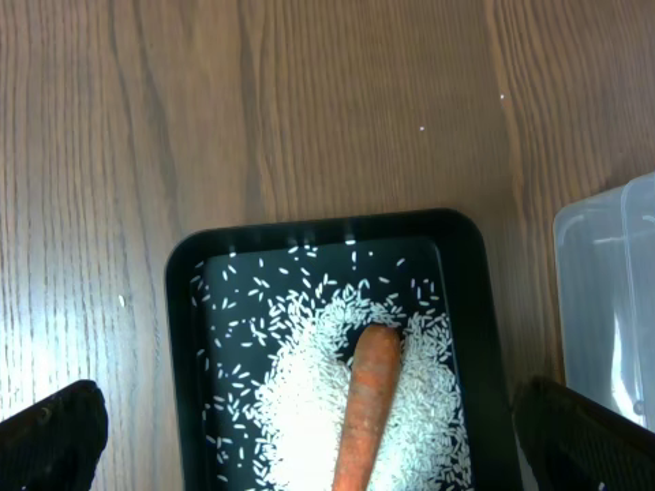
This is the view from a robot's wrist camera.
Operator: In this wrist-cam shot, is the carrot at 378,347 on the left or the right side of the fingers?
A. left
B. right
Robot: B. right
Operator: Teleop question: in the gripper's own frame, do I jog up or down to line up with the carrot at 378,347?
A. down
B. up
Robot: A. down
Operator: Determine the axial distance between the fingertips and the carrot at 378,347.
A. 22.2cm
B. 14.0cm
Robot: B. 14.0cm
